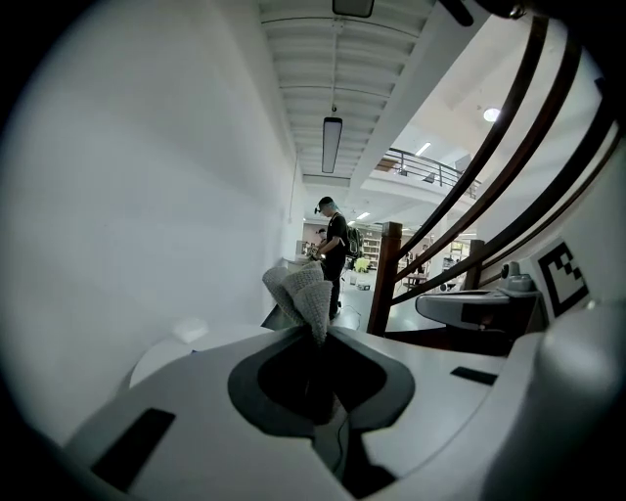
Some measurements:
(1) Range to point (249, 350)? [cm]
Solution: It's about 7.1 centimeters away.
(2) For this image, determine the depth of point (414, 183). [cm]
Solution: 296.9 centimeters from the camera.
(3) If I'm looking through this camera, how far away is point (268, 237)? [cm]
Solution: Roughly 152.3 centimeters from the viewpoint.
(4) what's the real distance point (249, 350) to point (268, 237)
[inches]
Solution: roughly 60.5 inches
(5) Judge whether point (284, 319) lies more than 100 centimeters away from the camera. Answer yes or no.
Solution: Yes.
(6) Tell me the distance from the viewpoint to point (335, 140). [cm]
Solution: The camera is 148.7 centimeters from point (335, 140).
